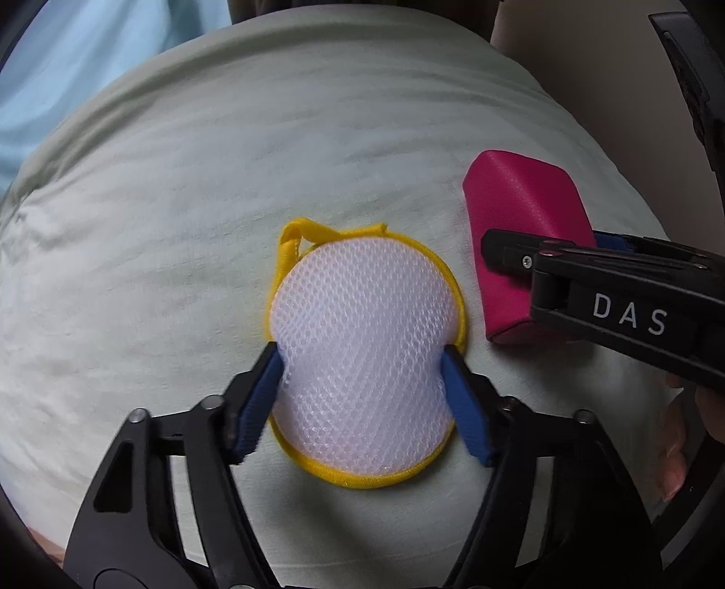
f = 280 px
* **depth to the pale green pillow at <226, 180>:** 5.9 in
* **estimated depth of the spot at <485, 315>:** 4.6 in
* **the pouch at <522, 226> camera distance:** 4.2 in
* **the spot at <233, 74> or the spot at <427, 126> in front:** the spot at <427, 126>
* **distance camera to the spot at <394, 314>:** 4.0 in
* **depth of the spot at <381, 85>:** 7.7 in
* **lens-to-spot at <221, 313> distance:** 4.7 in
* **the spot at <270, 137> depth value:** 6.5 in
